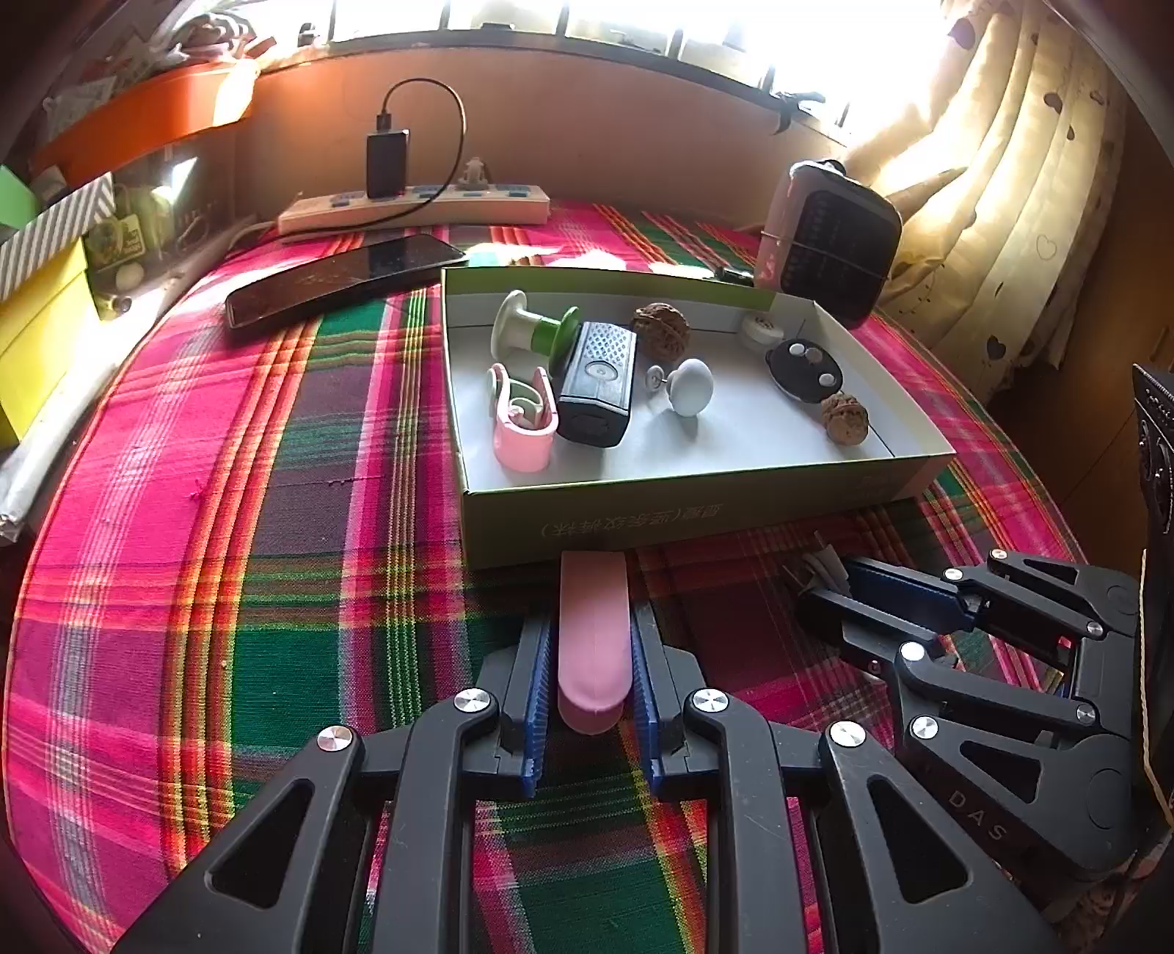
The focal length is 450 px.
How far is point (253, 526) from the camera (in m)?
0.128
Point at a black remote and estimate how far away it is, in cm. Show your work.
Position in the image: (593, 402)
Opposite edges: (561, 379), (632, 388)
Span in the image = sqrt((632 - 561)^2 + (388 - 379)^2) = 72 px
Real span ≈ 2.7 cm
Depth = focal length * real span / span in the image = 450 * 2.7 / 72 = 16.9 cm
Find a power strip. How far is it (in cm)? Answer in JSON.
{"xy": [495, 203], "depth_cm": 33.6}
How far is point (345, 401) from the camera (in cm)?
17.3
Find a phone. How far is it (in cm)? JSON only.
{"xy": [312, 289], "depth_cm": 21.2}
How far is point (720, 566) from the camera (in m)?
0.153
